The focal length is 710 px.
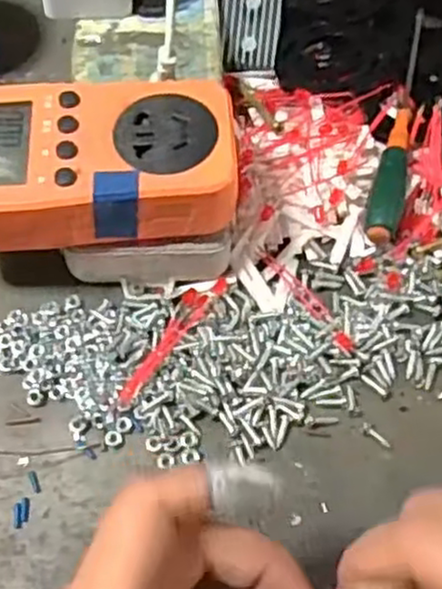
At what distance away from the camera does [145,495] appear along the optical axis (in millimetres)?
183

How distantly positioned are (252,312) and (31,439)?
113mm

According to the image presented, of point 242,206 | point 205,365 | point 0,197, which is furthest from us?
point 242,206

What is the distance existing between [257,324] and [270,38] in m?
0.172

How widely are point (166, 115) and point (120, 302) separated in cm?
8.5

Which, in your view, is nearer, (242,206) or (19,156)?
(19,156)

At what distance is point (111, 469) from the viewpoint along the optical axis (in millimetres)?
290

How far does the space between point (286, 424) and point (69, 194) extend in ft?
0.426

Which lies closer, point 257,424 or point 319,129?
point 257,424

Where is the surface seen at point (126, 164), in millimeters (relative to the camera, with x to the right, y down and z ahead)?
(-38, -51, 284)

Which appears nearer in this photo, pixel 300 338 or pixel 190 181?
pixel 190 181

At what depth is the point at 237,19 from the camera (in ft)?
1.306

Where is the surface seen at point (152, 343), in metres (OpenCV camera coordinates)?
(-0.030, 0.022, 0.311)

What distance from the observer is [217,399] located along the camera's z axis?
0.984 ft

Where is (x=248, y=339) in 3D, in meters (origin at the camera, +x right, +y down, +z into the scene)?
(0.012, 0.020, 0.313)

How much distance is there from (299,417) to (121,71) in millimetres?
193

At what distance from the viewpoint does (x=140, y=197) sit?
280 millimetres

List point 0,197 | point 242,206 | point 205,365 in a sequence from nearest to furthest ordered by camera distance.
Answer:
point 0,197 → point 205,365 → point 242,206

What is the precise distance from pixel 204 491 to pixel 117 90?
0.185m

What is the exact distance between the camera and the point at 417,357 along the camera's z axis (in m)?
0.318

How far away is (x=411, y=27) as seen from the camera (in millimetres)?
399

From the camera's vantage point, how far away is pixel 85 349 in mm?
309

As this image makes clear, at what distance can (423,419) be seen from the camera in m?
0.306
